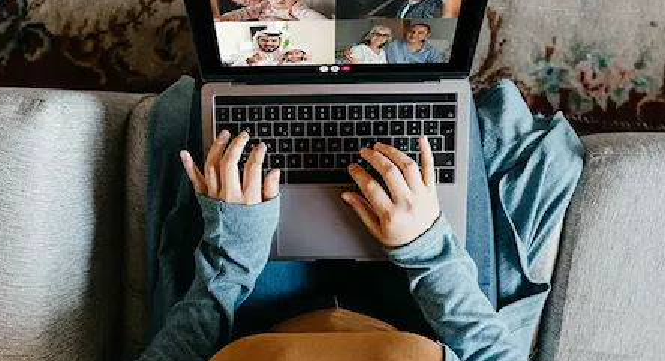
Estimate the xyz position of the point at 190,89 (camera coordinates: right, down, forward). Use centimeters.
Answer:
(-19, -12, 106)

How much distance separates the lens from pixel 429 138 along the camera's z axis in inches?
37.7

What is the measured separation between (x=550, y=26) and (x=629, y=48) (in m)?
0.13

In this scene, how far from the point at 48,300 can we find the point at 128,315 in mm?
157

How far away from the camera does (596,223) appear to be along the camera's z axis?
1.02 meters

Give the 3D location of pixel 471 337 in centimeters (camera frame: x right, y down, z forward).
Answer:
(15, 18, 90)

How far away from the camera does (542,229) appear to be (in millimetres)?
1026

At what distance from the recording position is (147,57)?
1297 millimetres

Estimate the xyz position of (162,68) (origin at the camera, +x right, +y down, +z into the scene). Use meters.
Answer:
(-0.27, -0.18, 1.30)

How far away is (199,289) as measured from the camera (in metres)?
0.96

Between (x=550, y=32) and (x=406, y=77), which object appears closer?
(x=406, y=77)

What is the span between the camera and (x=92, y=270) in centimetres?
103

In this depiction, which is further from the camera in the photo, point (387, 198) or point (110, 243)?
point (110, 243)

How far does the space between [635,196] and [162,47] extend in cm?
75

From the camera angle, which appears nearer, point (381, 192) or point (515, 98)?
point (381, 192)

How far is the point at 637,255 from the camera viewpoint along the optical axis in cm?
102

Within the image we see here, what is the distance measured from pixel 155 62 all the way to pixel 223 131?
0.41m

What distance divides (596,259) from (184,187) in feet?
1.74

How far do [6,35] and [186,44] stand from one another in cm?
29

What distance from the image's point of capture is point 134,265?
3.61 feet

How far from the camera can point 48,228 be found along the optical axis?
3.20 ft
